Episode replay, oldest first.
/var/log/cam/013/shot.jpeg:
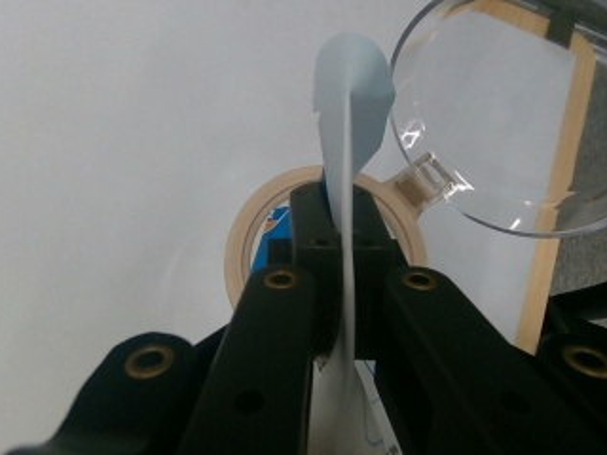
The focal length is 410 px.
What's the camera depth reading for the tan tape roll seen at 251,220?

Approximately 15.7 centimeters.

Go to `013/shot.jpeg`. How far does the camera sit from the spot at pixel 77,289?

Roughly 23.1 centimeters.

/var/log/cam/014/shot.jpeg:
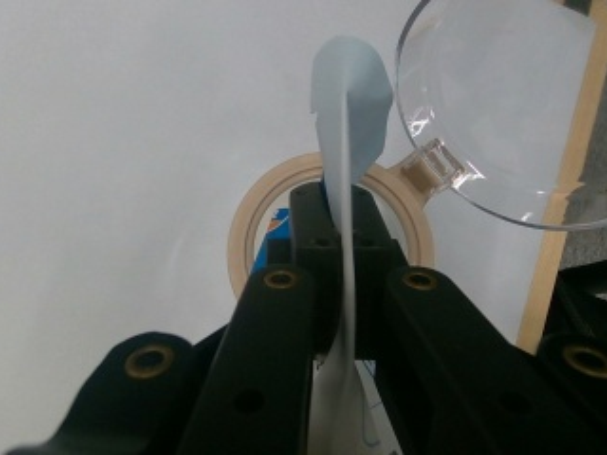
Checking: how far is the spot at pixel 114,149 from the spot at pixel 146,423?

roughly 22.7 centimeters

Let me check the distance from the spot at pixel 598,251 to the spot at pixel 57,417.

My estimate is 115.2 centimeters.

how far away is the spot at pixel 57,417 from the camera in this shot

Roughly 22.1 centimeters from the viewpoint.

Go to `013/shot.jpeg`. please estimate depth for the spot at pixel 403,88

I'd say 12.2 centimeters.

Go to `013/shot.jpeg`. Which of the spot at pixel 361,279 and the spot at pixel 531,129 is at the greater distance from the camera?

That's the spot at pixel 531,129.

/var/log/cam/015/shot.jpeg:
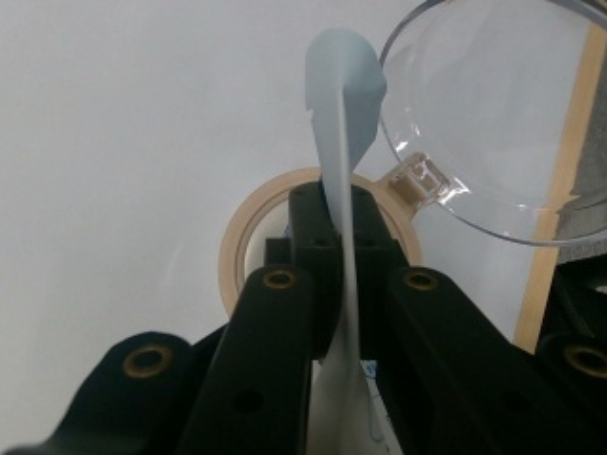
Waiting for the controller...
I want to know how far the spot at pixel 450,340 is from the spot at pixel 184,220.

They're about 20.8 centimeters apart.

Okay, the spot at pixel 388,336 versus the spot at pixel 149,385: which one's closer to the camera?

Closer: the spot at pixel 149,385

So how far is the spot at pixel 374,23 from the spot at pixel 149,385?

Roughly 28.0 centimeters in a straight line.

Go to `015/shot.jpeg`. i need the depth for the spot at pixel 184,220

About 24.7 centimeters from the camera.

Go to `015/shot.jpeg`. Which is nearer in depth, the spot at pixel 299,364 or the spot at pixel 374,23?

The closer one is the spot at pixel 299,364.

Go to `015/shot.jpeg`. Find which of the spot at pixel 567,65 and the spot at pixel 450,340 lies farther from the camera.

It's the spot at pixel 567,65.

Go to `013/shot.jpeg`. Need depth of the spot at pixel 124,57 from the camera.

Its depth is about 26.3 centimeters.

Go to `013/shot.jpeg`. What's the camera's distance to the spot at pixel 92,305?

Roughly 23.0 centimeters from the viewpoint.

